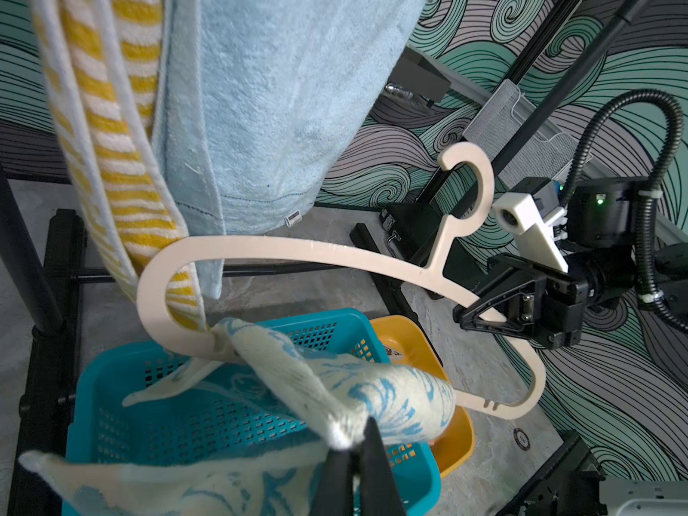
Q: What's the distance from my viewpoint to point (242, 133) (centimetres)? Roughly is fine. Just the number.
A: 20
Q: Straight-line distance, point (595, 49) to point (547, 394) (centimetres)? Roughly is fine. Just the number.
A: 72
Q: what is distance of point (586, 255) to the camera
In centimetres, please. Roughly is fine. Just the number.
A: 29
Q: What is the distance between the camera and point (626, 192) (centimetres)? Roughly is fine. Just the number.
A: 26
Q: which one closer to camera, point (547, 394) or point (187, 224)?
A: point (187, 224)
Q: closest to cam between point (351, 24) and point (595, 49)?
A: point (351, 24)
